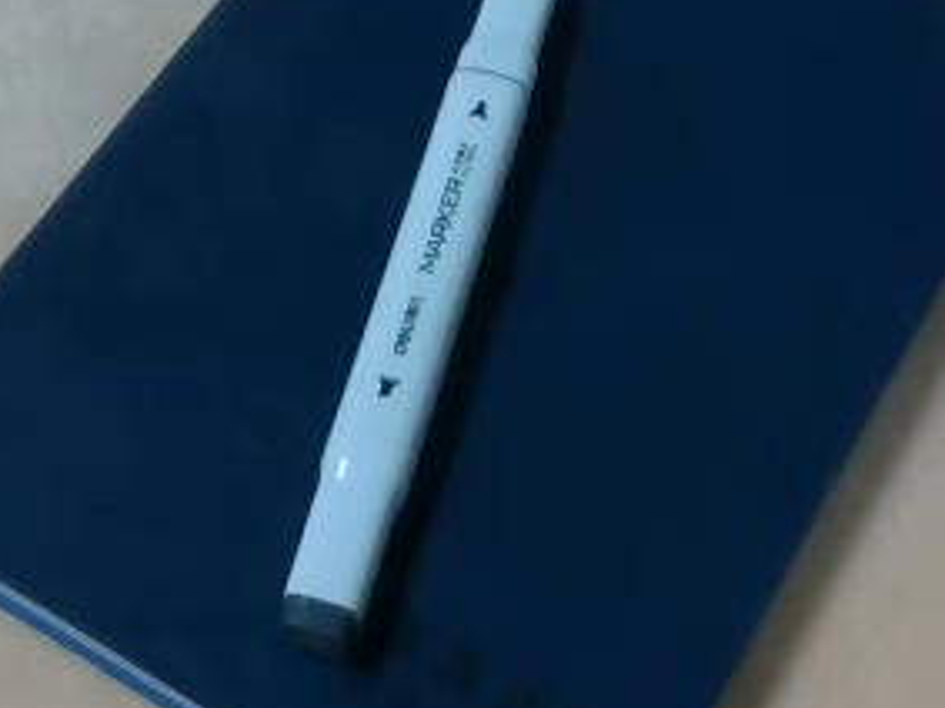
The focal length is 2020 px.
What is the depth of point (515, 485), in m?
0.356
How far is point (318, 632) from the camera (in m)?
0.335
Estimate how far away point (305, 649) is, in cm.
34.1
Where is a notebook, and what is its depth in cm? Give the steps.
Location: (739, 292)
Edge pixels: (62, 193), (780, 579)
Size in pixels = sqrt((780 - 62)**2 + (579 - 193)**2) = 815 px
Physical size ~ 15.0 cm
Distance from the camera = focal length * physical size / size in pixels = 2020 * 15.0 / 815 = 37.2 cm
